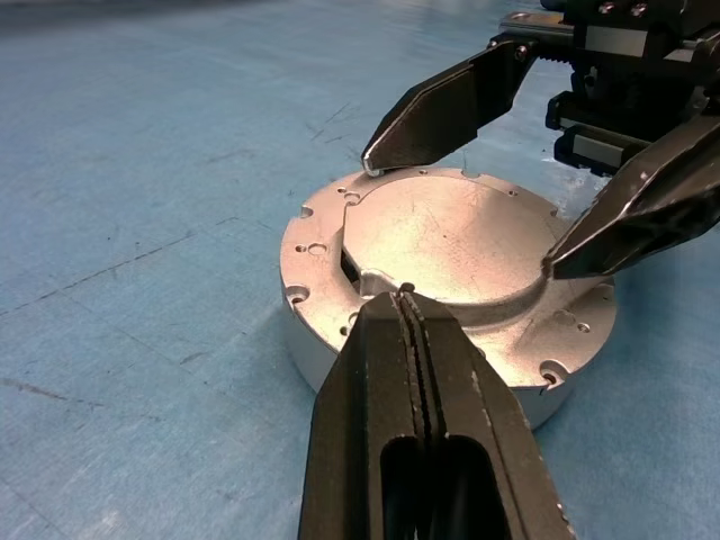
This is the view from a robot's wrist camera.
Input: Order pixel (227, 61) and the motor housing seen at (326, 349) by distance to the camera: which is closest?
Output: The motor housing seen at (326, 349)
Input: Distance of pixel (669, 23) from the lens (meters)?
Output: 0.124 meters
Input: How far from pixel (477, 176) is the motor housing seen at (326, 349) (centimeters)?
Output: 8.5 centimeters
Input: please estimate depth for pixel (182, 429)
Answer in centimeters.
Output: 11.4 centimeters
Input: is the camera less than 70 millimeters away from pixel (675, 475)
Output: No
